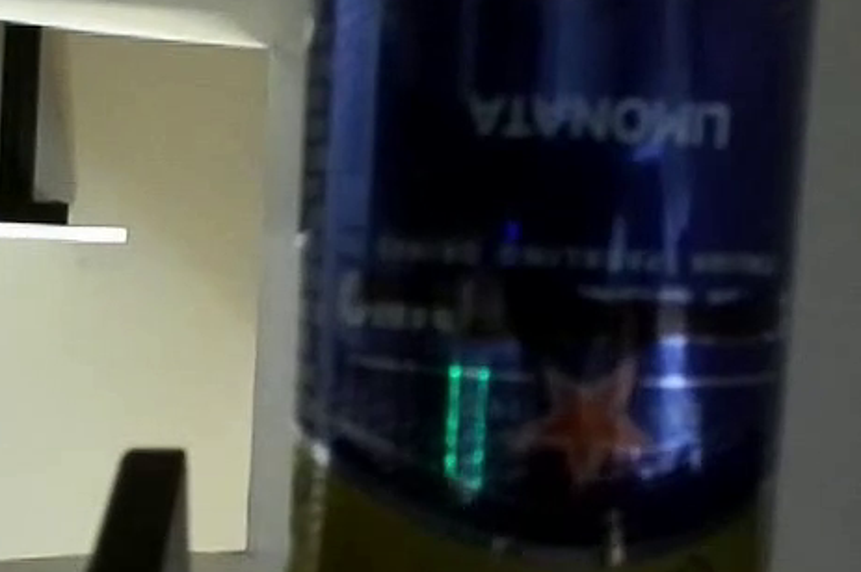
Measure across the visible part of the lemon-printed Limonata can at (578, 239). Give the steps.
Actual size ≈ 5.3 cm
Edge pixels: (300, 225), (792, 251)
Size in pixels = √((792 − 300)² + (251 − 225)²) = 493 px
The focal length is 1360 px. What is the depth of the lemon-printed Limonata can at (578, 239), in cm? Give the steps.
Distance = focal length × actual size / size in pixels = 1360 × 5.3 / 493 = 14.6 cm
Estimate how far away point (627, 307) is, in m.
0.136
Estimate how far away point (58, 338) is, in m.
2.331
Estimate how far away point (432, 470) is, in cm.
14.0
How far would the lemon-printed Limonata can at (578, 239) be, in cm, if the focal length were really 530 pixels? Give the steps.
Distance = focal length × actual size / size in pixels = 530 × 5.3 / 493 = 5.7 cm
